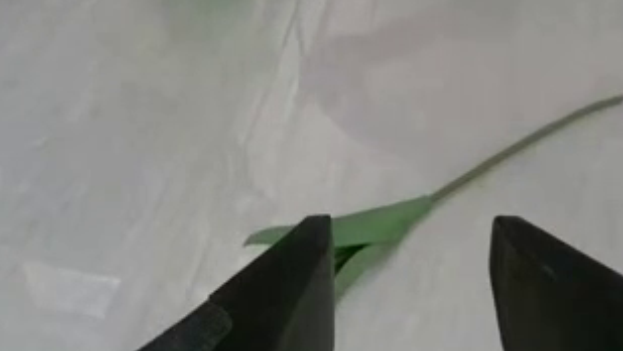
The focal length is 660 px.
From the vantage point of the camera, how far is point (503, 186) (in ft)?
1.19

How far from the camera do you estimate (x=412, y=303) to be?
311 mm

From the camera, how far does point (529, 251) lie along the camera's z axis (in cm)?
8.8

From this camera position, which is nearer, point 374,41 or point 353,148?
point 353,148

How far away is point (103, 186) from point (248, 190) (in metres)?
0.07

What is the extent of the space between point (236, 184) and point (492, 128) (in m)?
0.16

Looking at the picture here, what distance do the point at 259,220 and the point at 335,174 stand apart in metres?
0.05

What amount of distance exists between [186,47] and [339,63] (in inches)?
3.80

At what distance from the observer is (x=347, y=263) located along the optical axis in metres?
0.31

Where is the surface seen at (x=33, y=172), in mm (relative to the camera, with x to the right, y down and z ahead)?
(-140, -2, 339)

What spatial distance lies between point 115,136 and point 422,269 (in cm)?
17.7

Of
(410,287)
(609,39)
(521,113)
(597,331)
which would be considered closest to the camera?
(597,331)

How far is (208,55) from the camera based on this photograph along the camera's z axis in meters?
0.41

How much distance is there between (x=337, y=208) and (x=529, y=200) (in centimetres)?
10.8

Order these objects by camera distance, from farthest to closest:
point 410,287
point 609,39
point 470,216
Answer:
point 609,39, point 470,216, point 410,287

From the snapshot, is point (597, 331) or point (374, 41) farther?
point (374, 41)

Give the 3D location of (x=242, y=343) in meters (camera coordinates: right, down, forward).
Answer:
(-0.007, 0.016, 0.066)

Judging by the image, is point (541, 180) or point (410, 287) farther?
point (541, 180)

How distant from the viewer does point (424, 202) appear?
0.34m

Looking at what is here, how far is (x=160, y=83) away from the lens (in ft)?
1.27

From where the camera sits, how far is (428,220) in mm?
342

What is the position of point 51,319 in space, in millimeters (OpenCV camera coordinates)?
(-111, 61, 291)

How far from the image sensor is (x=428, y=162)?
36.8 cm
